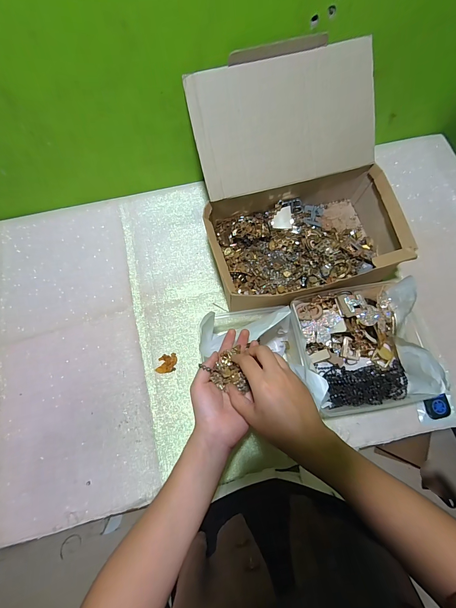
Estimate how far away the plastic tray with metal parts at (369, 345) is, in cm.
47.6
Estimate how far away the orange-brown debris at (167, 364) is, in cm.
51.6
